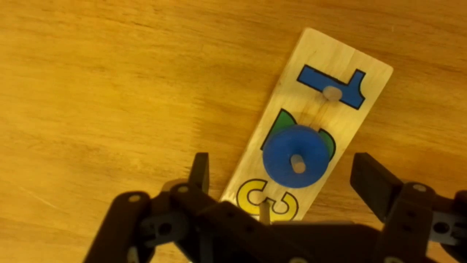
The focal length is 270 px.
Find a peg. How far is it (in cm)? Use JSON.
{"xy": [297, 164], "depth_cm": 14.9}
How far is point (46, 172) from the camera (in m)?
0.195
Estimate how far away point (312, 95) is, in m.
0.160
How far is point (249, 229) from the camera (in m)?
0.083
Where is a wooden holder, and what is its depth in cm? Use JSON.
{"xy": [336, 52], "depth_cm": 15.0}
